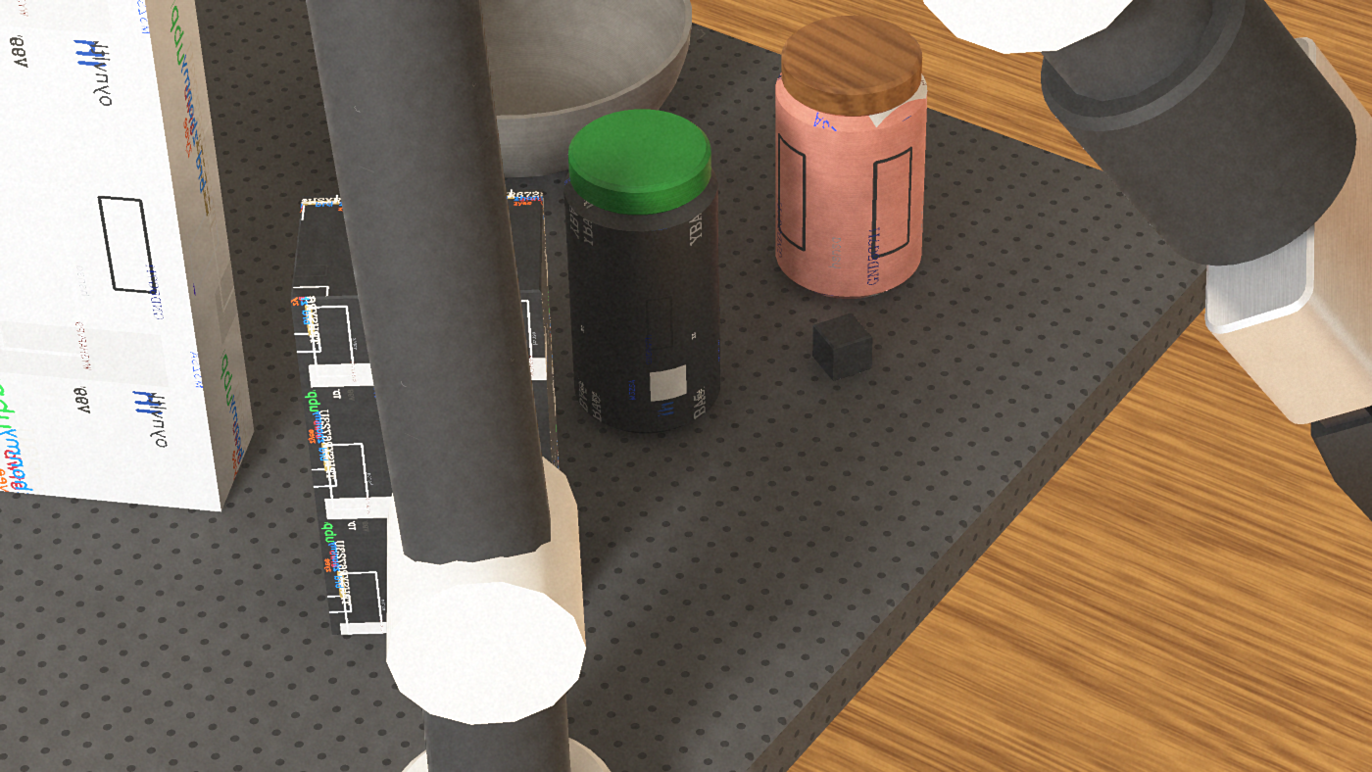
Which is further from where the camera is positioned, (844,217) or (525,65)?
(525,65)

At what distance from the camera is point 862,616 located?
4.302 feet

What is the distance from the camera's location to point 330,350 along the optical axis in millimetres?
1212

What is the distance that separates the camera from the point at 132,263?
1287 mm

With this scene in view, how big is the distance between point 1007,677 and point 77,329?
4.576 ft

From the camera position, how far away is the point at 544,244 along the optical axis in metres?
1.247

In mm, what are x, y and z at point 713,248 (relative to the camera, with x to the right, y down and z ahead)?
(12, -59, 1358)

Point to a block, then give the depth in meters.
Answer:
[842,347], 1.418 meters

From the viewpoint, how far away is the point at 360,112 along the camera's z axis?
959mm

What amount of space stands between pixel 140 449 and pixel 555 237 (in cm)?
25.6

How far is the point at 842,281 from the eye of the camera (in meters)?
1.462

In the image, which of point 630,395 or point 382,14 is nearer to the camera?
point 382,14

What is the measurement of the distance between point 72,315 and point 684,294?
0.841 ft

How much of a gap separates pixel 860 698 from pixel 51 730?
4.474ft

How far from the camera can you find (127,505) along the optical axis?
137.4 cm

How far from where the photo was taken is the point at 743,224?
1522 millimetres

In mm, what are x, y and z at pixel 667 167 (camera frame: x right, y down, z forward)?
(-8, -91, 1327)
